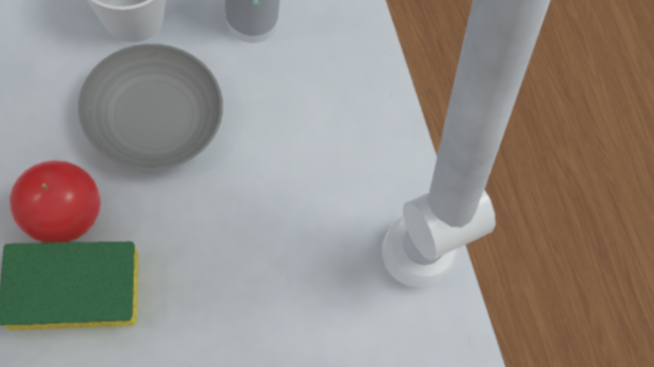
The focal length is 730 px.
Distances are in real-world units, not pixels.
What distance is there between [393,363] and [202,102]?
0.325m

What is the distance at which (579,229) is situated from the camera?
1667 millimetres

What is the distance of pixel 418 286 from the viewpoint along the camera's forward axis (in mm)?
715

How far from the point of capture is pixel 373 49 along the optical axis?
31.96 inches

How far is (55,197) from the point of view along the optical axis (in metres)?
0.643

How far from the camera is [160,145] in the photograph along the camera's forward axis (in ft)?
2.428

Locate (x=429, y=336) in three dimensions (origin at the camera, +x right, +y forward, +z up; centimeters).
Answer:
(10.1, 70.8, -15.1)

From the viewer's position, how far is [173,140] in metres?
0.743

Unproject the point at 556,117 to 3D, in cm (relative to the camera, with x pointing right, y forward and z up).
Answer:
(56.3, 176.2, 16.2)

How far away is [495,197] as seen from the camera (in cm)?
167.0

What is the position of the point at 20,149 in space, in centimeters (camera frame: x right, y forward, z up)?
(-29.6, 72.6, 3.3)

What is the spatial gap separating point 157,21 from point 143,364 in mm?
343

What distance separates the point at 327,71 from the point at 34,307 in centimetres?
37.4

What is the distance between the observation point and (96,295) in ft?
2.135

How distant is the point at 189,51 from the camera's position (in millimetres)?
784
